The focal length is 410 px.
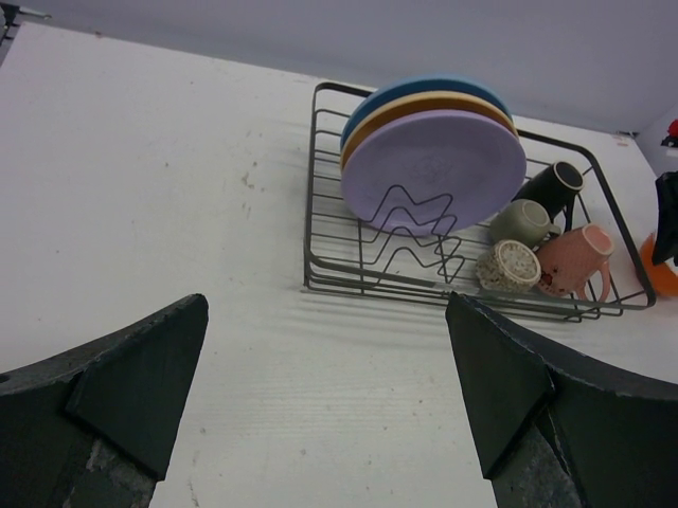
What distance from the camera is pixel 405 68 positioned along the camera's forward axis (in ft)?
2.331

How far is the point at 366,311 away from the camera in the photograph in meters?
0.473

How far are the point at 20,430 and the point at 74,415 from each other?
1.3cm

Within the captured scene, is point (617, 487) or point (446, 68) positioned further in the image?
point (446, 68)

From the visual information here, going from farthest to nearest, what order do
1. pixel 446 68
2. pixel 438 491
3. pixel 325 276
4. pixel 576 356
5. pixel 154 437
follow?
pixel 446 68 > pixel 325 276 > pixel 438 491 > pixel 154 437 > pixel 576 356

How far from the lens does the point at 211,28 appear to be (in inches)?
24.39

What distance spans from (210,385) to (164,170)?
26.4 cm

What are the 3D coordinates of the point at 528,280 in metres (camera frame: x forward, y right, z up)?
(0.481, 0.213, -0.028)

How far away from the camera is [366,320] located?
0.468m

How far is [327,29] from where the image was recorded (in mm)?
638

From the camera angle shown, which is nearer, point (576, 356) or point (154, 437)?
point (576, 356)

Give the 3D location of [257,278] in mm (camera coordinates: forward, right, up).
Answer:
(456, -97, -24)

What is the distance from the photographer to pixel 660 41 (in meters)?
0.710

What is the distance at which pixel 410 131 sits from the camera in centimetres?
39.5

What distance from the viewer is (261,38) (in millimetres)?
641

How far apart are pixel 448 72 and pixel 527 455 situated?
0.746 m

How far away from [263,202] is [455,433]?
1.121 feet

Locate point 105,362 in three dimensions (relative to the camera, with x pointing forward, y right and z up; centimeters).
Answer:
(9.1, -5.3, -2.3)

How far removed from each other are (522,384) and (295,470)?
33.4 cm

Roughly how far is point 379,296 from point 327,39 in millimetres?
433

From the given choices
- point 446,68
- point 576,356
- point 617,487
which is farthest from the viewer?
point 446,68

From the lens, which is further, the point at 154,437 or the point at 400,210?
the point at 400,210

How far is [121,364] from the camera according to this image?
0.318 ft
